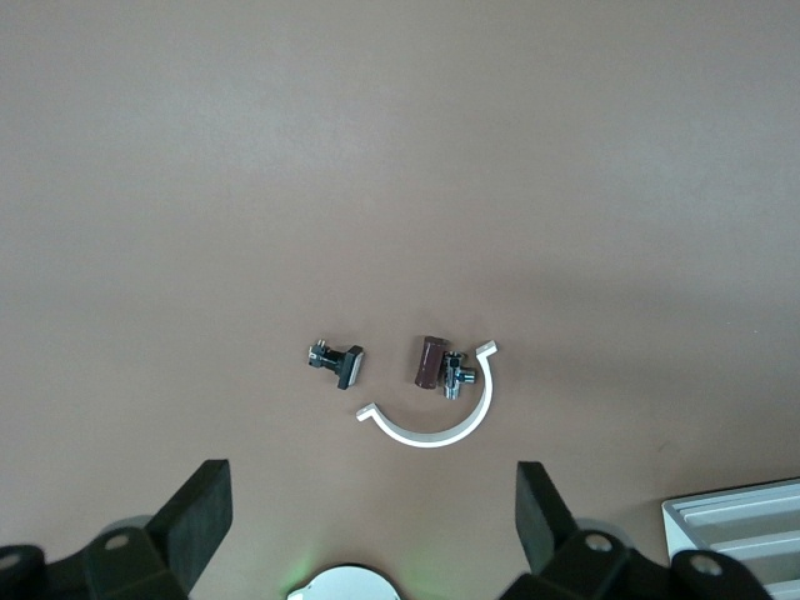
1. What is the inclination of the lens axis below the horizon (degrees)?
Approx. 78 degrees
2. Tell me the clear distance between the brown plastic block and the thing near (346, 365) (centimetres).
Approx. 7.0 cm
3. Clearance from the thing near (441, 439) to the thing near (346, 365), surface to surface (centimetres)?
Approx. 3.8 cm
